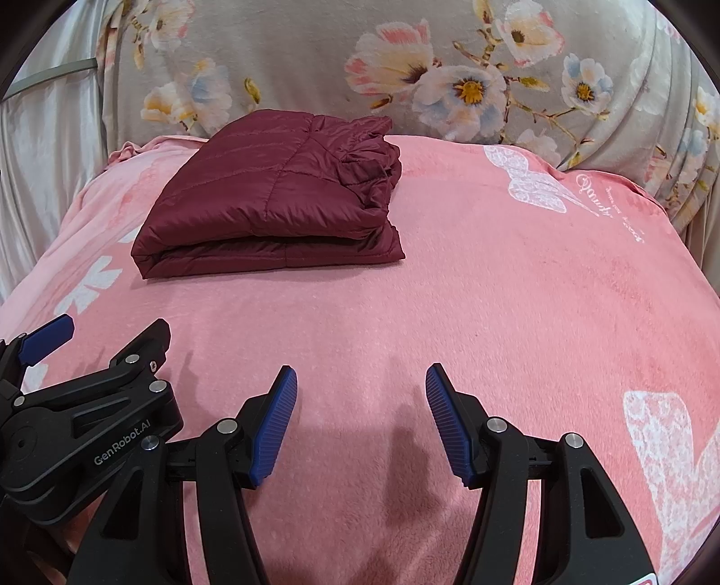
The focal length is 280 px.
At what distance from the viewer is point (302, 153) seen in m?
0.22

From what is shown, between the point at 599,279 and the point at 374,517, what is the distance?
0.986ft

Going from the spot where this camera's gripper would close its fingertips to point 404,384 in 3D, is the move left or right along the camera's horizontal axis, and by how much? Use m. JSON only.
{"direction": "right", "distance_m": 0.022}

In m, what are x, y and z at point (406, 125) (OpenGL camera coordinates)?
(0.097, 0.388, -0.521)

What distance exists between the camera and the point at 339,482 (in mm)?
106

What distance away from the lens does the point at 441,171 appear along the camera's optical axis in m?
0.44

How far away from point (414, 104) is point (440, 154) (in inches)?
5.53

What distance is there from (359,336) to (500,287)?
0.400ft

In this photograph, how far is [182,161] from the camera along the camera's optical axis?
1.465 feet

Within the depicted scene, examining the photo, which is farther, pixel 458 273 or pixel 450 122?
pixel 450 122

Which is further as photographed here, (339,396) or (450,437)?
(339,396)

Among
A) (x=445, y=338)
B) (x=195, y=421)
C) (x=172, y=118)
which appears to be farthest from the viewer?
(x=172, y=118)

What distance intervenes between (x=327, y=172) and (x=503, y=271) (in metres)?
0.17

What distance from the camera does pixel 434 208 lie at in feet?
1.04

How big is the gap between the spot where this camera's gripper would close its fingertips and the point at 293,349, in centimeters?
5.4

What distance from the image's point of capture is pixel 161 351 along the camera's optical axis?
107mm

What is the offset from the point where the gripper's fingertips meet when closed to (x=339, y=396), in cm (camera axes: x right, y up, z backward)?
(-1.3, -1.3, -1.0)

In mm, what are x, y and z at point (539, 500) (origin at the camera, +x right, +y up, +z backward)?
(86, -96, -88)

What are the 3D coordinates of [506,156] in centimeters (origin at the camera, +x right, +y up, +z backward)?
(31.8, 31.9, -49.3)

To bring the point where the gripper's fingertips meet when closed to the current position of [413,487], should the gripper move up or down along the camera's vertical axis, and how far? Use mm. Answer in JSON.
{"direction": "down", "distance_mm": 46}

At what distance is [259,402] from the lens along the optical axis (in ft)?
0.29

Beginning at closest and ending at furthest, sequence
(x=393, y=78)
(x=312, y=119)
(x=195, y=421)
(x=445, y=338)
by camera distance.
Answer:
(x=195, y=421)
(x=445, y=338)
(x=312, y=119)
(x=393, y=78)

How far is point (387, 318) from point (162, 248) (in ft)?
0.65

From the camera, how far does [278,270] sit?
0.22 meters

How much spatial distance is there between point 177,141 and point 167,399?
0.75 meters

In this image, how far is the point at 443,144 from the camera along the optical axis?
493 mm
